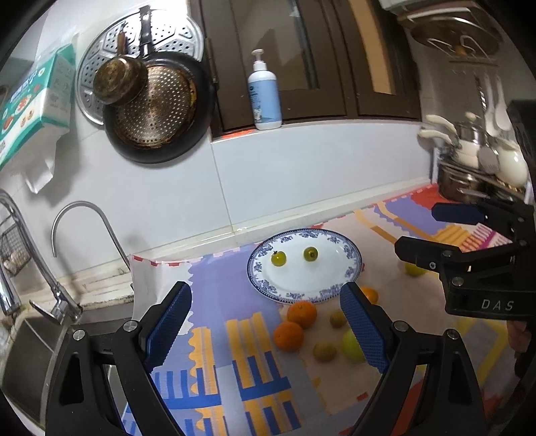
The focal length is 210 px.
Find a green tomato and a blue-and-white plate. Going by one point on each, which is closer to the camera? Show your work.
Green tomato: at (278, 258), depth ≈ 38.7 cm
Blue-and-white plate: at (300, 280), depth ≈ 35.0 cm
Comparison: 35.0 < 38.7
Closer: blue-and-white plate
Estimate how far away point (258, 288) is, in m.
0.338
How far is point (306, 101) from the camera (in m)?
0.439
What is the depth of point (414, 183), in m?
0.549
